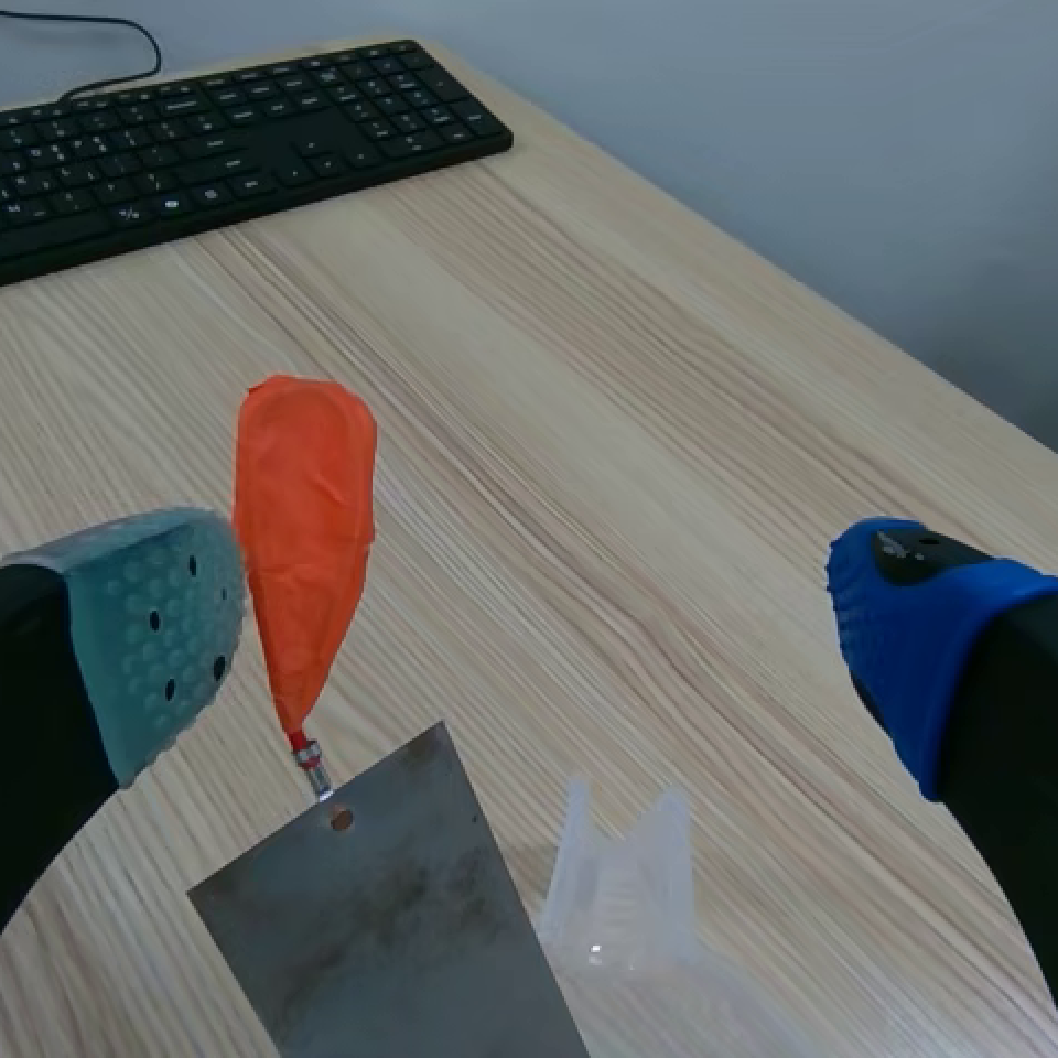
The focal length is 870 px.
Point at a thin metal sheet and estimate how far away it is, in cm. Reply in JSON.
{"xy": [380, 924], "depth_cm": 13.4}
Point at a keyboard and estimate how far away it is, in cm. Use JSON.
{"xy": [159, 146], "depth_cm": 42.8}
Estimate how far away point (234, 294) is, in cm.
38.7
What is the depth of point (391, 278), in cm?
41.0
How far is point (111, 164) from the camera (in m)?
0.41
